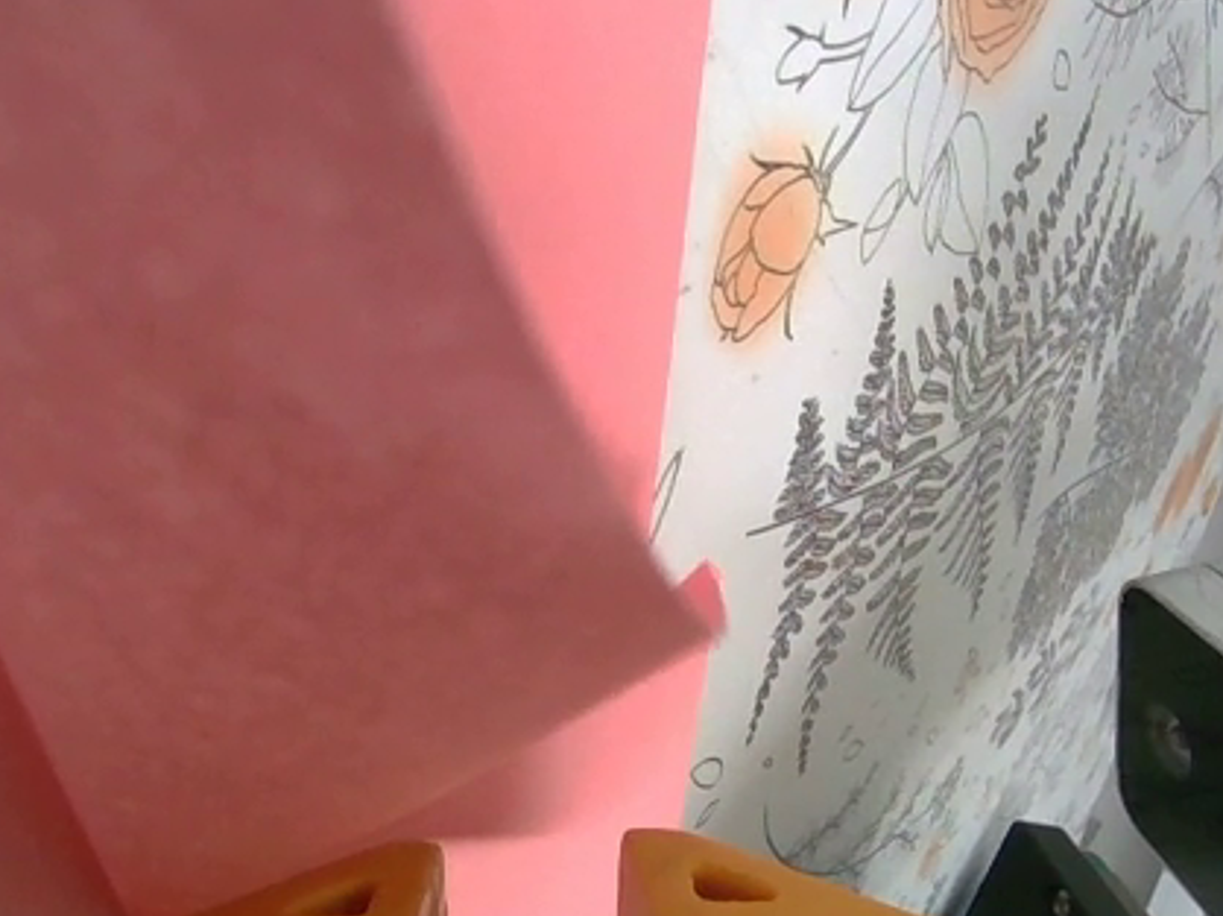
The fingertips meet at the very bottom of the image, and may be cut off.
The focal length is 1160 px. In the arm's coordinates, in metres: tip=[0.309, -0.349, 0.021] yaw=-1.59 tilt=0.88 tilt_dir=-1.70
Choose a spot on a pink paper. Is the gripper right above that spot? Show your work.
Pink paper: pixel (100, 200)
Spot straight below the gripper: (457, 842)
Offset right in the picture ≈ -0.021 m
Offset up in the picture ≈ 0.062 m
Picture right, in the arm's axes = (cos(yaw), sin(yaw)) = (cos(-1.59), sin(-1.59)) = (-0.019, -1.000)
Picture up, in the arm's axes = (-sin(yaw), cos(yaw)) = (1.000, -0.019)
Move = offset right · picture right + offset up · picture up = -0.021 · (-0.019, -1.000) + 0.062 · (1.000, -0.019) = (0.062, 0.020) m
Goal = tip + move = (0.309, -0.349) + (0.062, 0.020) = (0.371, -0.329) m
Distance to move = √(0.062² + 0.020²) = 0.065 m
Lined up (within 0.02 m)? 0.065 ≥ 0.02, so no
